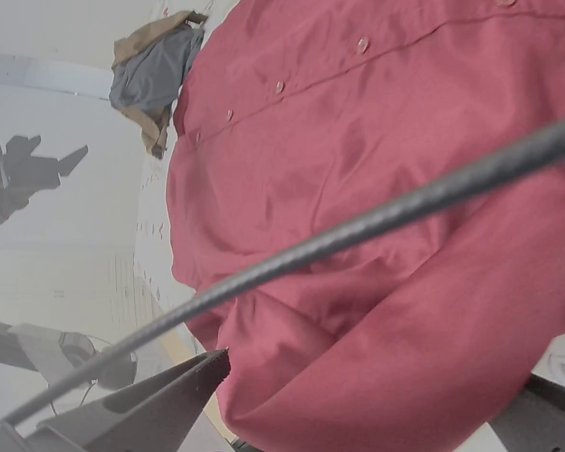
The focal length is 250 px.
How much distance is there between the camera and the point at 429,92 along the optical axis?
0.333 ft

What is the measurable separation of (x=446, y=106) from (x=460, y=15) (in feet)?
0.196

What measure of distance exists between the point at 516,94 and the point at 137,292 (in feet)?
9.729

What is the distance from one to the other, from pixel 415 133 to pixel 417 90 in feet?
0.087

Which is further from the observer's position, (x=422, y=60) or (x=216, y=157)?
(x=216, y=157)

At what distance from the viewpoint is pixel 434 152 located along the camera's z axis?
0.095 metres

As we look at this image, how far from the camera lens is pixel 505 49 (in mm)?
69

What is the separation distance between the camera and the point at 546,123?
0.187ft

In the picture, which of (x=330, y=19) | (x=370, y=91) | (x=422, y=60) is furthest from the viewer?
(x=330, y=19)

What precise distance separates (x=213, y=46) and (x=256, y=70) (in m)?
0.257

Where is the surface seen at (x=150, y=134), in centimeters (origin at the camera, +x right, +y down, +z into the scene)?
(-41.9, -27.8, 72.9)

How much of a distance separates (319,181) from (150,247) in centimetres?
78.2

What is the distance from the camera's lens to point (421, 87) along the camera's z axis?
0.347 ft

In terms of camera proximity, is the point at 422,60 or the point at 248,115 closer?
the point at 422,60

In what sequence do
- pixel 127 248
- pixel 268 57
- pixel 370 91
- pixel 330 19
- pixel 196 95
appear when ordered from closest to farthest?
pixel 370 91, pixel 330 19, pixel 268 57, pixel 196 95, pixel 127 248

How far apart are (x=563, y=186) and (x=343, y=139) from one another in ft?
0.389

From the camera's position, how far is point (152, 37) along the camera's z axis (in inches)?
22.09

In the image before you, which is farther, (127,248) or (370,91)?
(127,248)

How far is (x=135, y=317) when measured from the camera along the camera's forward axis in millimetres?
2424

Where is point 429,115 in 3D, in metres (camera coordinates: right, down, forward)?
(0.069, -0.055, 0.101)

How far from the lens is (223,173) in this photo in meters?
0.287

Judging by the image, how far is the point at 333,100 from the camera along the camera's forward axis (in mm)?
159

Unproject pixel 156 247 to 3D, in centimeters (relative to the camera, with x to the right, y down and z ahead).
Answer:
(-36.8, 5.8, 70.5)
